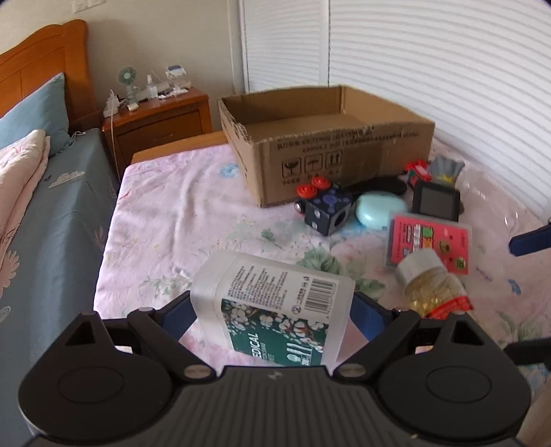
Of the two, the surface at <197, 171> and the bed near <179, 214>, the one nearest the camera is the bed near <179, 214>.
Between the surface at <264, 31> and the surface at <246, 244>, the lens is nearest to the surface at <246, 244>.
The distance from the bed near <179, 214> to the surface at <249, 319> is 19.5 cm.
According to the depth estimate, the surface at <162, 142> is 104.0 cm from the camera.
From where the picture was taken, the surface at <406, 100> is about 56.7 cm away.
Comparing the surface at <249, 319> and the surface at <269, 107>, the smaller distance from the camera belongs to the surface at <249, 319>.
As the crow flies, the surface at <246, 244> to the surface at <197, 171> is 16.6 cm.
